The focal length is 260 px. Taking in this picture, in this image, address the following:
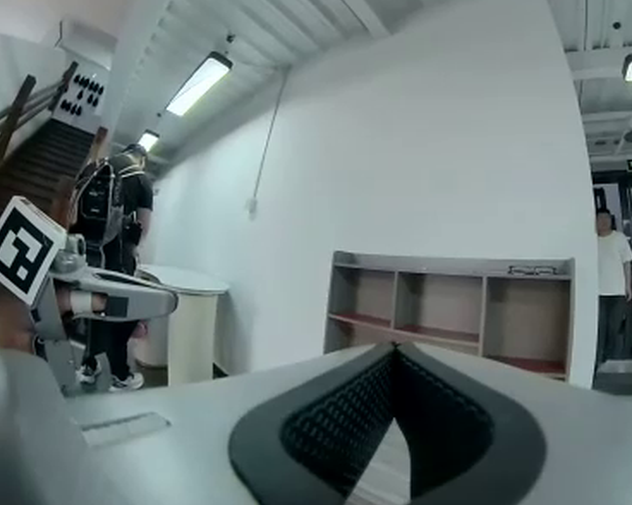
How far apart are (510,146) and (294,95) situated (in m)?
1.658

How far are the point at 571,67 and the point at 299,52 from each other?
2125mm

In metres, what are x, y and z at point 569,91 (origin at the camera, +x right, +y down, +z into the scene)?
(0.875, -0.582, 0.523)

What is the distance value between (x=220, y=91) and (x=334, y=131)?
6.454ft

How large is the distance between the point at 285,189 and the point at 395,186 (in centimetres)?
80.8

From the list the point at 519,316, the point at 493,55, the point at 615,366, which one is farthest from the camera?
the point at 615,366

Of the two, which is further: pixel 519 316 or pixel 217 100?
pixel 217 100

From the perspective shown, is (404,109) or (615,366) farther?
(615,366)

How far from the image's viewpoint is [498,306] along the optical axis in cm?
70.2

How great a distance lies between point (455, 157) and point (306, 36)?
5.465 feet

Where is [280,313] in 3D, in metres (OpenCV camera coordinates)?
(-0.204, 0.343, 1.520)

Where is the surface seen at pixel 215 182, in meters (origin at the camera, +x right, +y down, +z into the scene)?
(-1.010, -0.655, 2.574)

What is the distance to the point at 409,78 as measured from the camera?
3.507 feet

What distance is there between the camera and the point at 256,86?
2419 mm

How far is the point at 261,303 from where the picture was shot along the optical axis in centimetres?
166.9

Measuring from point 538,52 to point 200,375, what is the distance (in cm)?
244.6

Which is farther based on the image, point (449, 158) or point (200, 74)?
point (200, 74)

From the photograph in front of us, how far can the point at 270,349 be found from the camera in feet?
5.122

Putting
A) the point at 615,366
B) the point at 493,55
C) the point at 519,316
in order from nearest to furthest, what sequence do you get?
the point at 519,316 → the point at 493,55 → the point at 615,366

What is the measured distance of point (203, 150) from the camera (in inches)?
124.40

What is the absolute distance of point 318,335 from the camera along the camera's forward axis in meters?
1.284

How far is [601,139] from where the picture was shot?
1476 millimetres

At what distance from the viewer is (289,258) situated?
152.3 cm
